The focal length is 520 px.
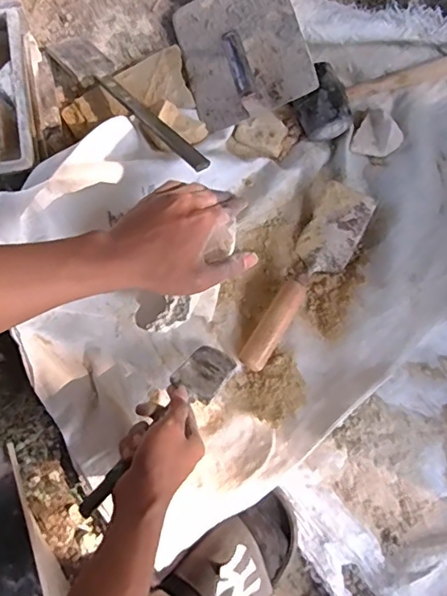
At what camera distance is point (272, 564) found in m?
0.616

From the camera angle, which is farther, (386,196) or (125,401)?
(386,196)

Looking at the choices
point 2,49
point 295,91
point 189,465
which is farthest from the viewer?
point 295,91

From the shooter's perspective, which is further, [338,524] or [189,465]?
[338,524]

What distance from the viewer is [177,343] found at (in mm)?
667

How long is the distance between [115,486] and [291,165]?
0.468 meters

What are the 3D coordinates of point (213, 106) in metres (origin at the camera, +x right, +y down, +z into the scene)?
(-0.014, -0.274, 0.712)

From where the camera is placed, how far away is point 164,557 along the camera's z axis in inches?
23.20

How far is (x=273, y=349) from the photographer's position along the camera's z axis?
0.675 m

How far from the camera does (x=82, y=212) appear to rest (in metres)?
0.587

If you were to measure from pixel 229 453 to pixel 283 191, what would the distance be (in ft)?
1.129

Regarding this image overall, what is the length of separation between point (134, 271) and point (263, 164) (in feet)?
1.141

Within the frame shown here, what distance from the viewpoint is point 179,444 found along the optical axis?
0.522 meters

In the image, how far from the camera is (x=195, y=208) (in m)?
0.468

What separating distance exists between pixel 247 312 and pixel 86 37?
471mm

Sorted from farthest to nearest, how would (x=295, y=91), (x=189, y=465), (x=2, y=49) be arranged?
(x=295, y=91) → (x=2, y=49) → (x=189, y=465)

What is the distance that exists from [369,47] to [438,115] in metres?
0.145

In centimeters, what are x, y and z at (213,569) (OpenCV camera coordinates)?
(-1.3, 27.3, 57.0)

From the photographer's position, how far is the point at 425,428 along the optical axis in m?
0.696

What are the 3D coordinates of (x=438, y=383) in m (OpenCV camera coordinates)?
(0.268, 0.103, 0.706)

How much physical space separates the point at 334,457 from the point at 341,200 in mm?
318

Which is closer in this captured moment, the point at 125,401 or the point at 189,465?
the point at 189,465

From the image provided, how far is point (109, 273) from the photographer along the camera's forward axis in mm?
428
